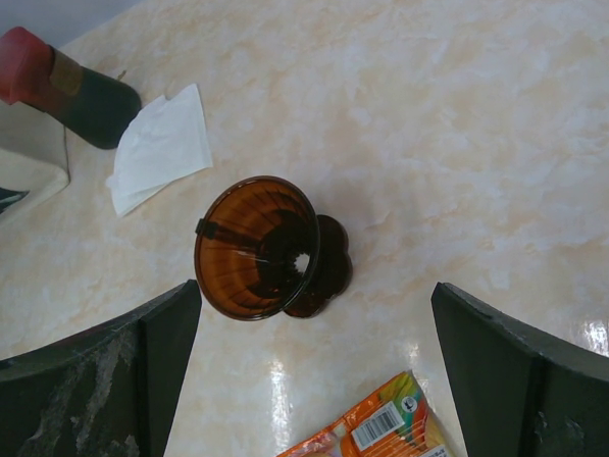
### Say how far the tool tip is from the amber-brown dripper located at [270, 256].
roughly 8.4 in

